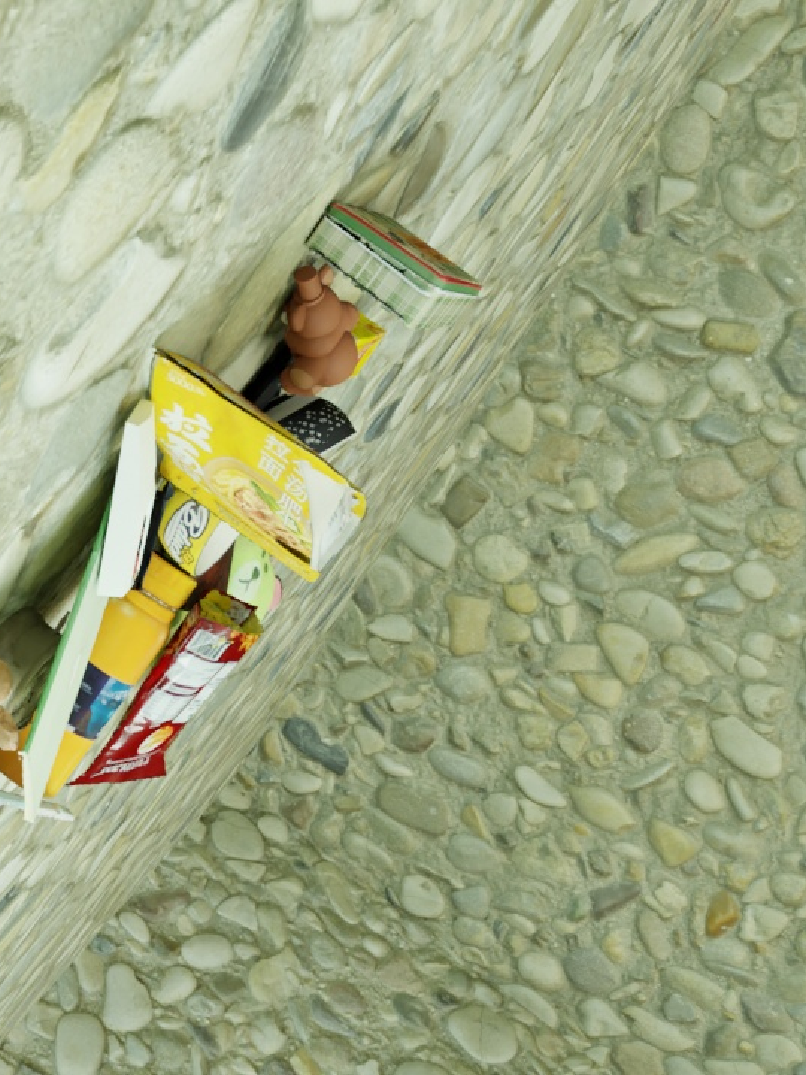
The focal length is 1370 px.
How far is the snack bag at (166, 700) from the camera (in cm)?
124.7
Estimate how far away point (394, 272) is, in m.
1.122
